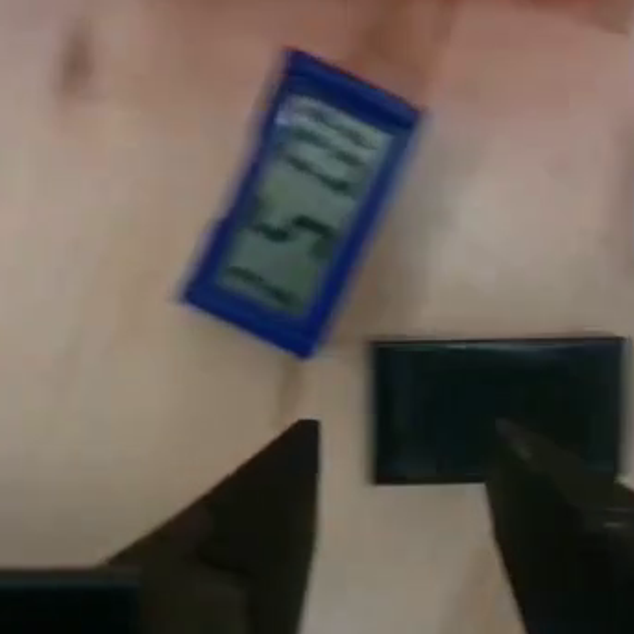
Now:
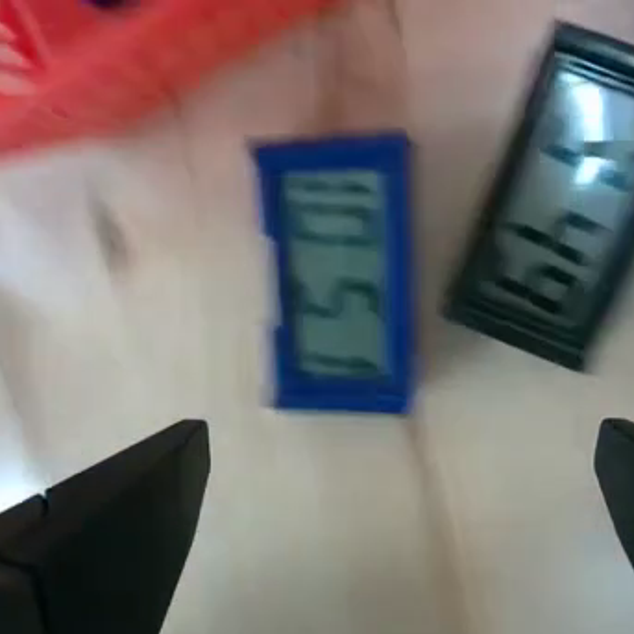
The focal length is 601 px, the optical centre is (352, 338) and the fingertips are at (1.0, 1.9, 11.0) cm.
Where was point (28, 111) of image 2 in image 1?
out of view
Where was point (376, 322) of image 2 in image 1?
[317, 266]
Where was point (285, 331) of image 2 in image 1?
[225, 234]
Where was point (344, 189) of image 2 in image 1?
[345, 134]
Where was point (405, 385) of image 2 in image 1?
[318, 331]
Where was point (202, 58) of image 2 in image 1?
out of view
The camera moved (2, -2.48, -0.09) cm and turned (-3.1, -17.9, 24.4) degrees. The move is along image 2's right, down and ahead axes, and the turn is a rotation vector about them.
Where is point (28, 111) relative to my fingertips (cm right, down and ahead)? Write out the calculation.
In image 1: out of view, so can't triangulate
Depth ≈ 9.3 cm
Right of the camera = (x - centre x) · depth / focal length = (28 - 352) · 9.3 / 601 = -5.0 cm
Down from the camera = (y - centre y) · depth / focal length = (111 - 338) · 9.3 / 601 = -3.5 cm
Offset = (right, down, depth) - fingertips = (-5.0, -3.5, 9.3) - (1.0, 1.9, 11.0) = (-6.0, -5.4, -1.7) cm
Between the fingers? no
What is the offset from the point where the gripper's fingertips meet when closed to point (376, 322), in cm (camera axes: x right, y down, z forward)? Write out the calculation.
In image 1: (317, 266)
Lens distortion: small
Without the rotation = (317, 266) rotated by (3.1, 17.9, -24.4) degrees = (468, 213)
Shift in y = 213 - 322 = -109 px
Pixels from centre = 213 - 338 = -125 px
Depth = (focal length · move down - pixels from centre · move ahead) / shift = (601 · (-2.48) - (-125) · (-0.09)) / (-109) = (-1490.48 - 11.25) / (-109) = -1501.73 / (-109) = 13.8 cm
Right of the camera = (x - centre x) · depth / focal length = (376 - 352) · 13.8 / 601 = 0.6 cm
Down from the camera = (y - centre y) · depth / focal length = (322 - 338) · 13.8 / 601 = -0.4 cm
Offset = (right, down, depth) - fingertips = (0.6, -0.4, 13.8) - (1.0, 1.9, 11.0) = (-0.4, -2.3, 2.8) cm
Between the fingers? no
